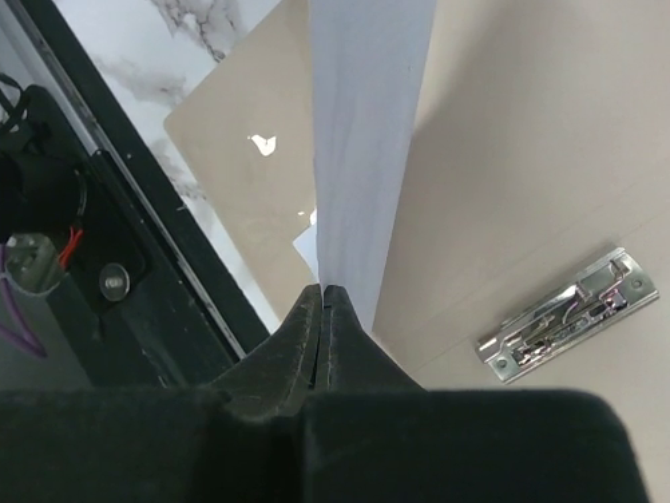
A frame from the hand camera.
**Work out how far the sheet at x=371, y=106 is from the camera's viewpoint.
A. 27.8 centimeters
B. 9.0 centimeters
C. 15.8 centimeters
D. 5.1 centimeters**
C. 15.8 centimeters

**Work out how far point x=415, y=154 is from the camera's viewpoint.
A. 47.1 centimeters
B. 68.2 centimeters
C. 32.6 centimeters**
C. 32.6 centimeters

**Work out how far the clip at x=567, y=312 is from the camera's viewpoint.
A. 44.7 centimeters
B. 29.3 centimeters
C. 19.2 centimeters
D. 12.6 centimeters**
B. 29.3 centimeters

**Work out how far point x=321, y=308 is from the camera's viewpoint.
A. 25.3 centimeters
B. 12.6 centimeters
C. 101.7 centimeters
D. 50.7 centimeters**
B. 12.6 centimeters

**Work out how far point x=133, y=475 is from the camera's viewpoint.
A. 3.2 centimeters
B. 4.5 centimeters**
A. 3.2 centimeters

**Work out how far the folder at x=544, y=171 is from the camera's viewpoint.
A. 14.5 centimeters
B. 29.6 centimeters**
B. 29.6 centimeters

